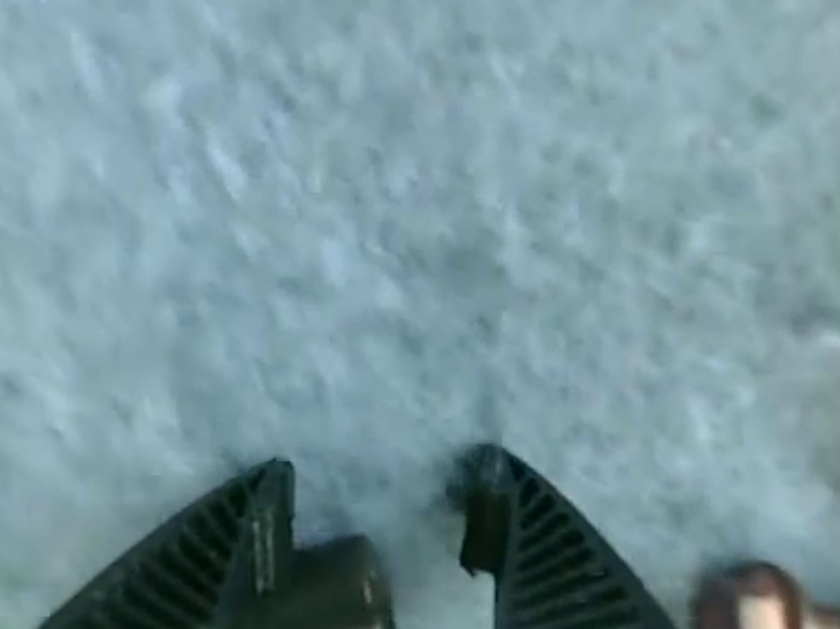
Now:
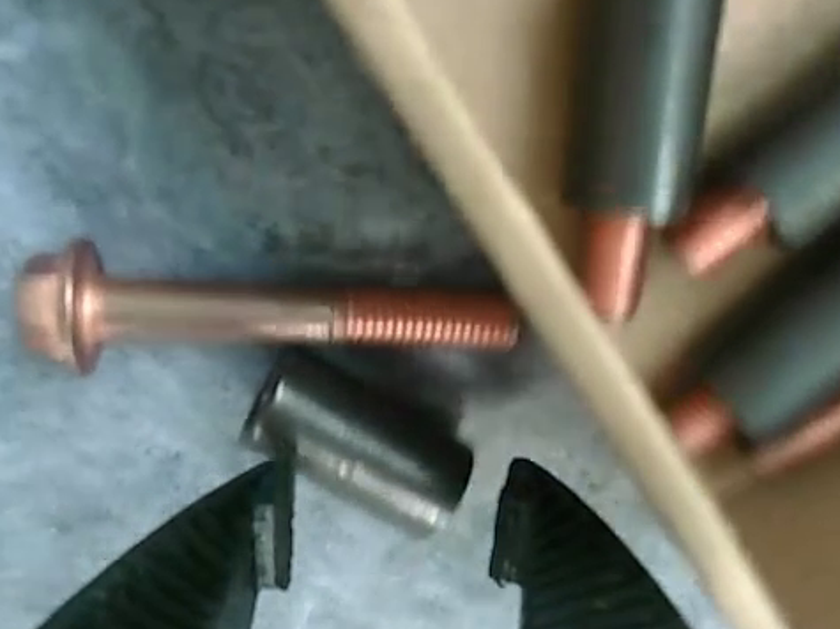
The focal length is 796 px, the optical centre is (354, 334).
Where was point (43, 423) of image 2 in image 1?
out of view
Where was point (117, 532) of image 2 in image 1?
out of view
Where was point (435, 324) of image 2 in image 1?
out of view
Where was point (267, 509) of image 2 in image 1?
on the gripper
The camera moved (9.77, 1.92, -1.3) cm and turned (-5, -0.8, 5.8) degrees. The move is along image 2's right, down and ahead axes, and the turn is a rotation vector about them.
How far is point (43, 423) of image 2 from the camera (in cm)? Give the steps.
Same point in image 1: out of view, so can't triangulate
Depth by eye ~ 13.1 cm
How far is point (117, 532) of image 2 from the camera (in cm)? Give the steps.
Same point in image 1: out of view, so can't triangulate
Depth by eye ~ 13.9 cm
